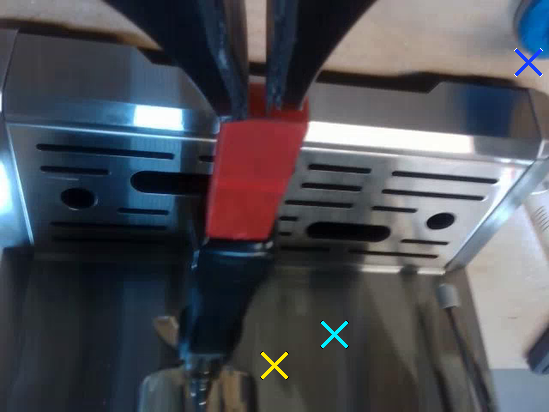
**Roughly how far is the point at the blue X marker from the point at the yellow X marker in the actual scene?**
It's about 237 mm.

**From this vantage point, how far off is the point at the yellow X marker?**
Somewhere near 314 mm.

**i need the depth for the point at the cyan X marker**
336 mm, roughly.

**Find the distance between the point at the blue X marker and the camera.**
Depth: 318 mm.

